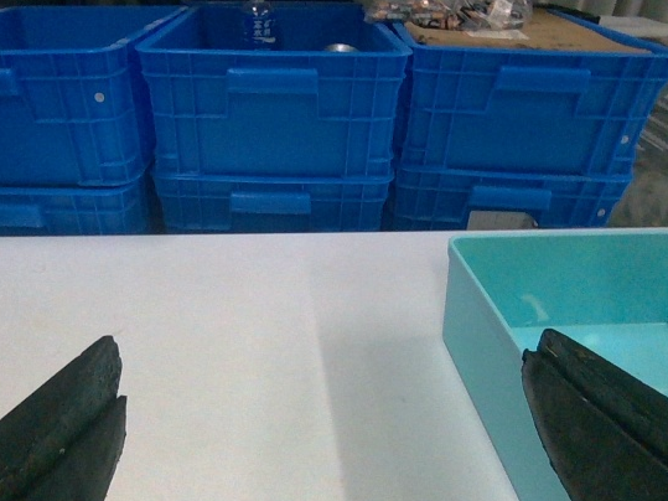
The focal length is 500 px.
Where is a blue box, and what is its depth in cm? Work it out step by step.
Location: (300, 110)
Edge pixels: (151, 92), (398, 90)
Size in the image = √((398 - 151)² + (92 - 90)²) = 247 px
Actual size ≈ 28.9 cm
Depth = focal length × actual size / size in the image = 500 × 28.9 / 247 = 58.5 cm
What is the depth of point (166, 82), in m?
0.578
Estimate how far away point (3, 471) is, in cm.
7.0
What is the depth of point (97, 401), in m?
0.091
